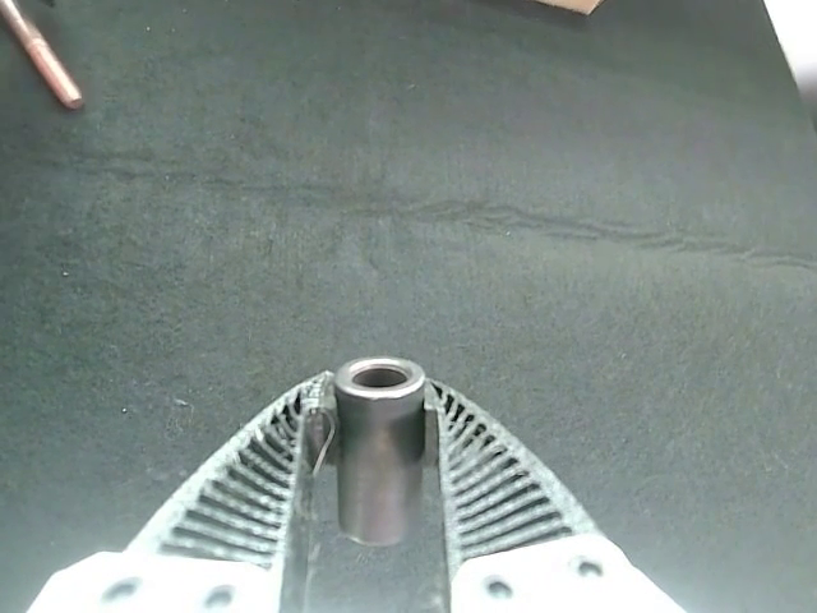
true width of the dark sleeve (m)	0.019
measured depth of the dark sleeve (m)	0.124
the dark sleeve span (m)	0.042
